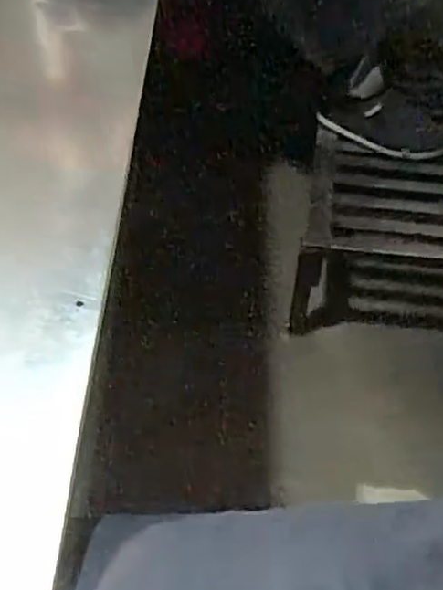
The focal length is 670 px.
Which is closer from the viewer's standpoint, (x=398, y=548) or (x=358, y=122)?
(x=398, y=548)

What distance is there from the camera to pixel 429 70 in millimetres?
1361

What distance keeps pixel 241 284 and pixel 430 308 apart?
37.6 cm

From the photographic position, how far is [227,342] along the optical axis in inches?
52.00

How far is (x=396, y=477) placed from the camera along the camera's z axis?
50.64 inches

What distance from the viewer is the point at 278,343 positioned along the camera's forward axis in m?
1.321

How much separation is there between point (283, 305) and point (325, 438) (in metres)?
0.275

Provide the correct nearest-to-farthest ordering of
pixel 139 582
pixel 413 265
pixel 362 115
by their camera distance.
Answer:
pixel 139 582 → pixel 413 265 → pixel 362 115

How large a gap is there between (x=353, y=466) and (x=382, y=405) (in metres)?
0.130

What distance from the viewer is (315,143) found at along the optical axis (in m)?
1.316

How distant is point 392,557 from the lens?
0.356 m

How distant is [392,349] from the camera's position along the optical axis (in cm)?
131.2

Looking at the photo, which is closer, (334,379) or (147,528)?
(147,528)

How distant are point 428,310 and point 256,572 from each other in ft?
3.419

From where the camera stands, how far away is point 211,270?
1.302 m

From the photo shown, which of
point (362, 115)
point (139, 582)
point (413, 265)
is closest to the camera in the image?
point (139, 582)

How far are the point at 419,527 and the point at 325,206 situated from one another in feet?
2.900

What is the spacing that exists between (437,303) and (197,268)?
47.8 cm

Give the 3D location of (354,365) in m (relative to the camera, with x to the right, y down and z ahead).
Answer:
(0.263, 0.139, 1.317)

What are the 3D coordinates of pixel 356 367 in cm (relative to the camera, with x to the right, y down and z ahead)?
(26.7, 14.3, 131.8)

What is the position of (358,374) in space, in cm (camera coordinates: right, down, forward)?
(27.1, 15.8, 132.4)

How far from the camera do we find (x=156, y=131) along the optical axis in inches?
47.84

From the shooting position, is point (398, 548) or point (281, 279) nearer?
point (398, 548)
